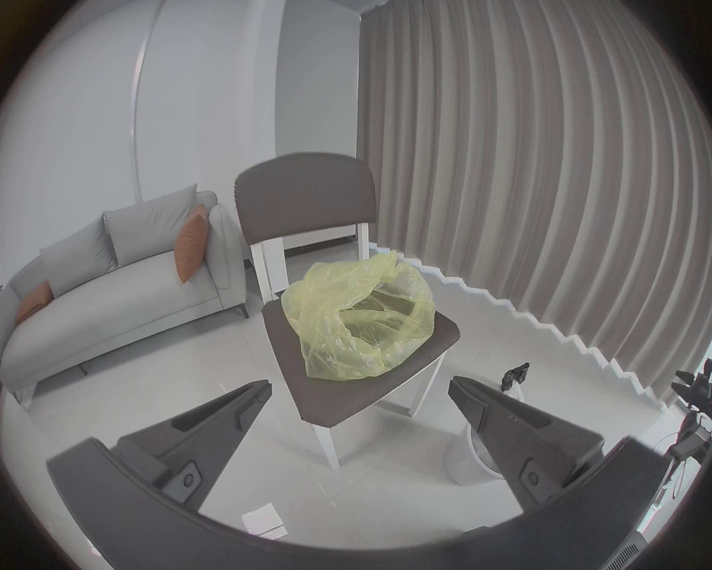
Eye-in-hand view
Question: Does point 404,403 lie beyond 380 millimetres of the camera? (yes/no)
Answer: yes

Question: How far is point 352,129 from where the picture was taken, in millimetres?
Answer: approx. 1794 millimetres

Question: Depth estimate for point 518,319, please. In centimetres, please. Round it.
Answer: approx. 113 centimetres

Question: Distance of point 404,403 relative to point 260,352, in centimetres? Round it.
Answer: approx. 72 centimetres

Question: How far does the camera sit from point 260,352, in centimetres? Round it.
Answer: approx. 90 centimetres

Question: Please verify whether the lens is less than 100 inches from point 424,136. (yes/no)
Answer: yes

